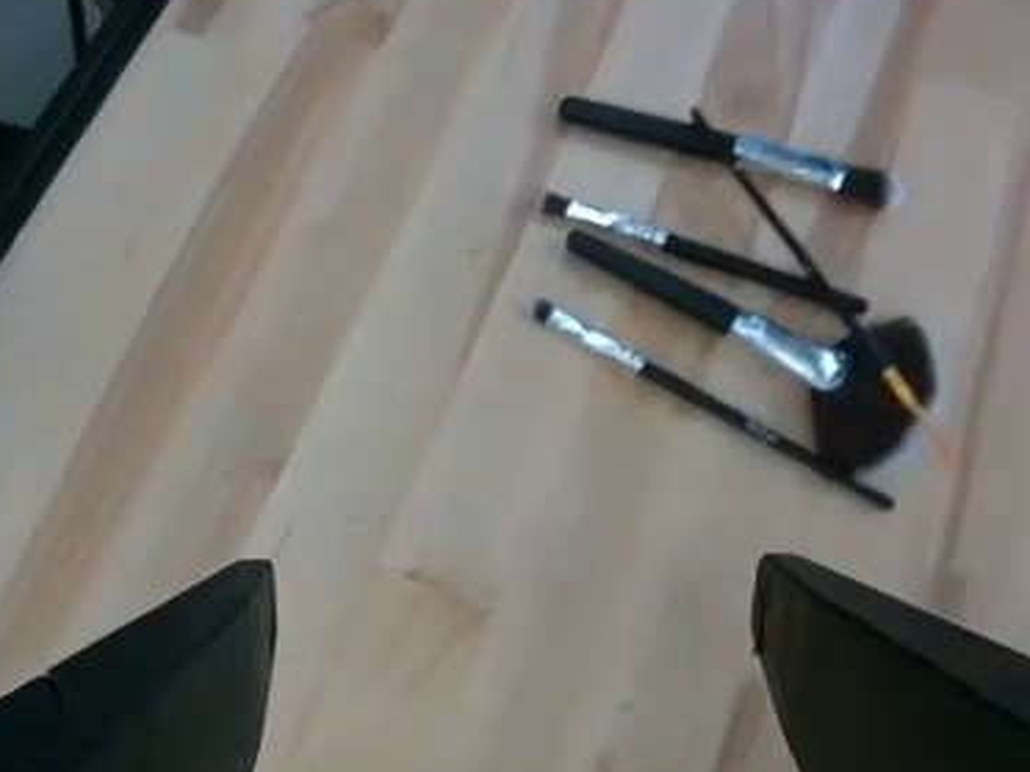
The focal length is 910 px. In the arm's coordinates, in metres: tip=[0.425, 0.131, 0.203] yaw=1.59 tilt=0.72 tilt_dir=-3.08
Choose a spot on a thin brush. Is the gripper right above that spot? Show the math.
Thin brush: pixel (865, 347)
Spot straight below the gripper: (504, 730)
Error right in the image ≈ 0.139 m
Error up in the image ≈ 0.139 m
Image right, in the arm's axes = (cos(yaw), sin(yaw)) = (cos(1.59), sin(1.59)) = (-0.019, 1.000)
Image up, in the arm's axes = (-sin(yaw), cos(yaw)) = (-1.000, -0.019)
Move = error right × image right + error up × image up = 0.139 × (-0.019, 1.000) + 0.139 × (-1.000, -0.019) = (-0.142, 0.136) m
New position = tip + move = (0.425, 0.131) + (-0.142, 0.136) = (0.283, 0.267) m
Distance to move = √((-0.142)² + 0.136²) = 0.197 m
Lined up (within 0.02 m)? 0.197 ≥ 0.02, so no
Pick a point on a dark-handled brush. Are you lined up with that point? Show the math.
Dark-handled brush: pixel (859, 184)
Spot straight below the gripper: (504, 730)
Error right in the image ≈ 0.148 m
Error up in the image ≈ 0.213 m
Image right, in the arm's axes = (cos(yaw), sin(yaw)) = (cos(1.59), sin(1.59)) = (-0.019, 1.000)
Image up, in the arm's axes = (-sin(yaw), cos(yaw)) = (-1.000, -0.019)
Move = error right × image right + error up × image up = 0.148 × (-0.019, 1.000) + 0.213 × (-1.000, -0.019) = (-0.216, 0.144) m
New position = tip + move = (0.425, 0.131) + (-0.216, 0.144) = (0.209, 0.275) m
Distance to move = √((-0.216)² + 0.144²) = 0.260 m
Lined up (within 0.02 m)? 0.260 ≥ 0.02, so no
